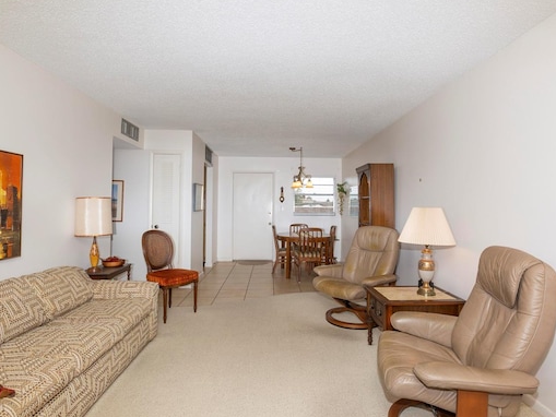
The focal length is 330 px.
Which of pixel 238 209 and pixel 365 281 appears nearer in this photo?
pixel 365 281

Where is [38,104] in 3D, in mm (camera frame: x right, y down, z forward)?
(-1974, -866, 2813)

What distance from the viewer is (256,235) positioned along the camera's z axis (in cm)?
762

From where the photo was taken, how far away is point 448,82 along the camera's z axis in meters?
2.98

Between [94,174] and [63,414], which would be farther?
[94,174]

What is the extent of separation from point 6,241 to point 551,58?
3828 mm

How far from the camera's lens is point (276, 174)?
7.58 meters

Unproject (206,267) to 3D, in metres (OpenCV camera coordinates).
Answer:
(-1.39, 1.17, 6.72)

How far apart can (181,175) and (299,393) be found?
12.1 feet

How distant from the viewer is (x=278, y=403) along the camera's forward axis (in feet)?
7.32

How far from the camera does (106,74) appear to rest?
2953 millimetres

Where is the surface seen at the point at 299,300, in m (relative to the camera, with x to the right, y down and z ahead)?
(0.30, 1.23, 4.52)

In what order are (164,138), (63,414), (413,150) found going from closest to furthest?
(63,414) → (413,150) → (164,138)

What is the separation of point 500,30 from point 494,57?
0.39m

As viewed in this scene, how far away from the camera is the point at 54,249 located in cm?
307

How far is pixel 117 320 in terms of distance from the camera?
8.28ft

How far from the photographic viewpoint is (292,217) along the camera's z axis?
7.62 metres

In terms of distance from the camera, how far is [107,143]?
13.1 ft

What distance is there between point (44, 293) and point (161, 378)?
3.43ft

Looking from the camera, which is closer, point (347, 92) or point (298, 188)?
point (347, 92)

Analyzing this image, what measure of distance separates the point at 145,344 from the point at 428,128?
11.4 feet

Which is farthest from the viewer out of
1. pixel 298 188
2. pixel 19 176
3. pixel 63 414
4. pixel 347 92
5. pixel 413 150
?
pixel 298 188

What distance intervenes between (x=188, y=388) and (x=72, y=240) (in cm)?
190
